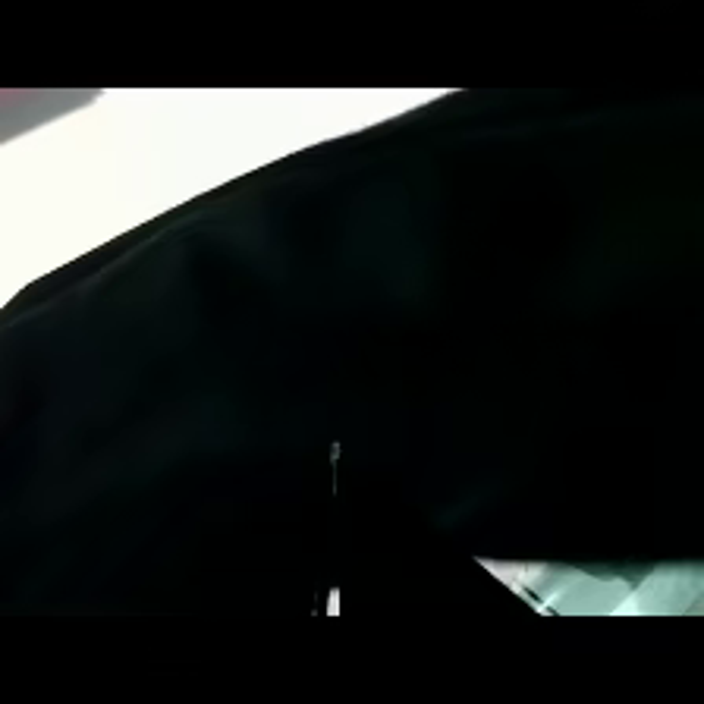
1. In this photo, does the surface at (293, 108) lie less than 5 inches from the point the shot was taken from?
No
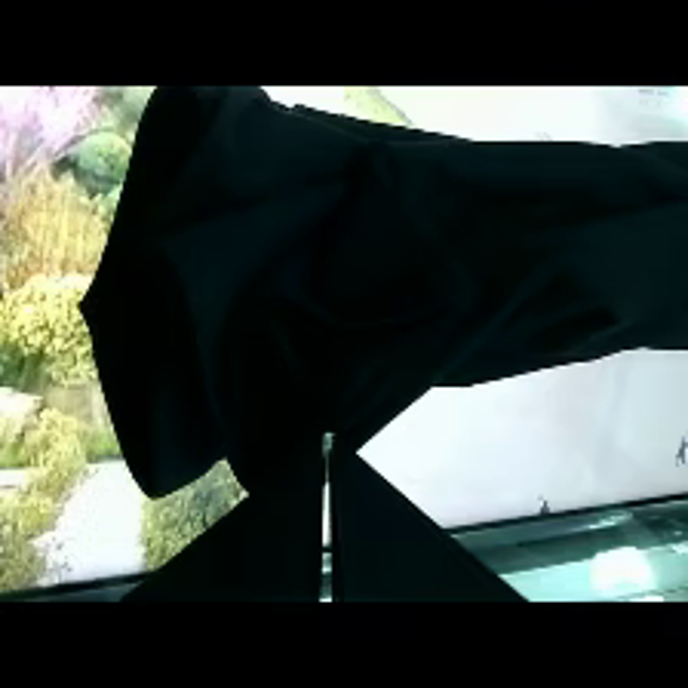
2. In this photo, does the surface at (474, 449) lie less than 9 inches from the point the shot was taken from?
No
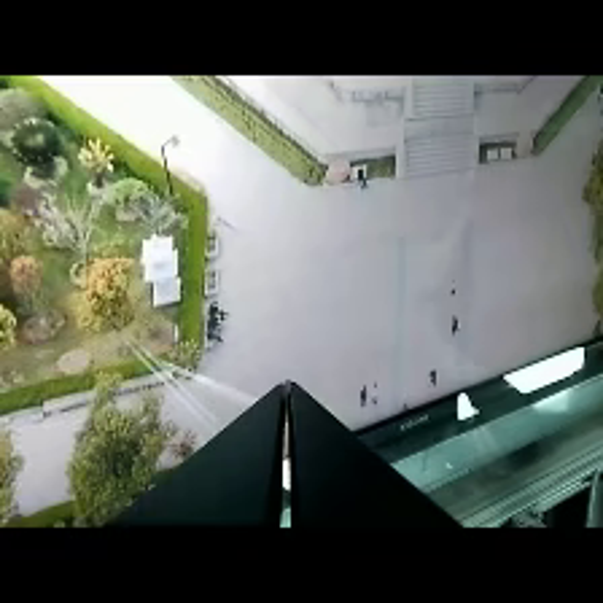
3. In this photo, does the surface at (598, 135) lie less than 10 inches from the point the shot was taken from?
No
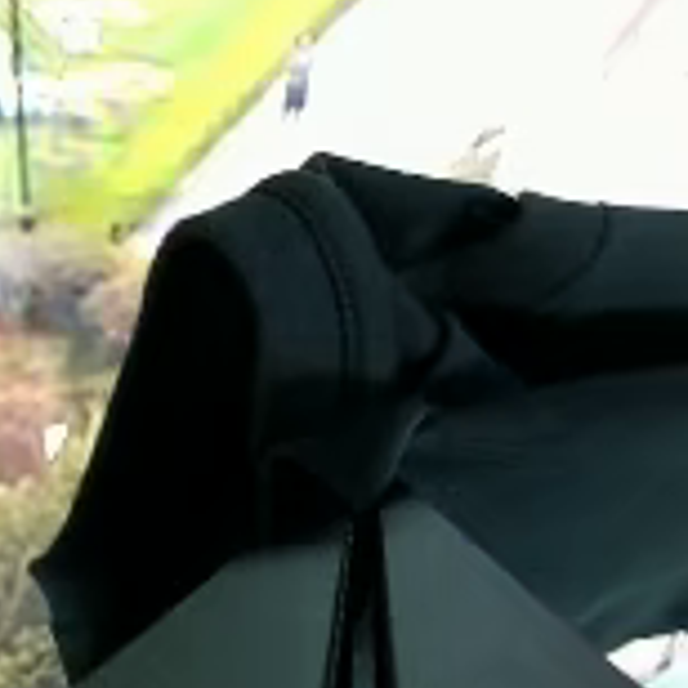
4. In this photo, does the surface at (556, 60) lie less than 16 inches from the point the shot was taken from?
Yes
